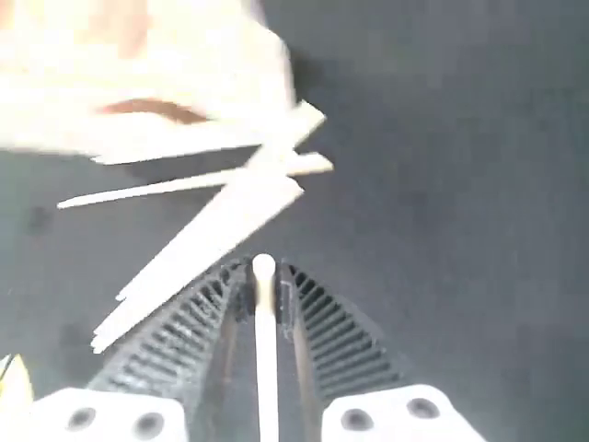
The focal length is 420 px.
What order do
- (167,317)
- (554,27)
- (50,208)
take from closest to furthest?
(167,317) < (554,27) < (50,208)

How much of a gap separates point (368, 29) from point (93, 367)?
0.306 meters

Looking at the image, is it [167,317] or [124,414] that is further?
[167,317]

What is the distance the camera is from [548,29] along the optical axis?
231mm

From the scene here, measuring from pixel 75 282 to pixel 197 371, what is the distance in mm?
265

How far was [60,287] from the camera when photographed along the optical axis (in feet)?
1.035

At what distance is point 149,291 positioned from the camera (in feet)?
0.985

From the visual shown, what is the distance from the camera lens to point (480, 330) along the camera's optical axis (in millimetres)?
258

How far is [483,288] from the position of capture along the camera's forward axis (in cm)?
25.6

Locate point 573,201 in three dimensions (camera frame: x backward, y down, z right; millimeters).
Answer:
(-240, -8, 163)

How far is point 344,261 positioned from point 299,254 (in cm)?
3.0

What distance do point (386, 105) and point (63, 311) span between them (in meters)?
0.276

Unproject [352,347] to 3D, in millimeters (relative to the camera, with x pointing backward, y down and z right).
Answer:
(-94, 30, 14)

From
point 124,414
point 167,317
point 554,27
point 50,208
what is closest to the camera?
point 124,414

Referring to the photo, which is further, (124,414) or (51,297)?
(51,297)

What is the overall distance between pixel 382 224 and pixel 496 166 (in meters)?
0.073

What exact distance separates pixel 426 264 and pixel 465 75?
0.114 meters

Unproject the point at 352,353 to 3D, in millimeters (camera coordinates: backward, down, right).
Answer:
(-93, 31, 14)

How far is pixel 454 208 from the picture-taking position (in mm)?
253

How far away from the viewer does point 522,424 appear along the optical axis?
259mm

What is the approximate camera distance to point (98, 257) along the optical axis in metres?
0.306

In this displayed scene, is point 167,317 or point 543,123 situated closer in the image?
point 167,317

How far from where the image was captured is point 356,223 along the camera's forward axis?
265 millimetres
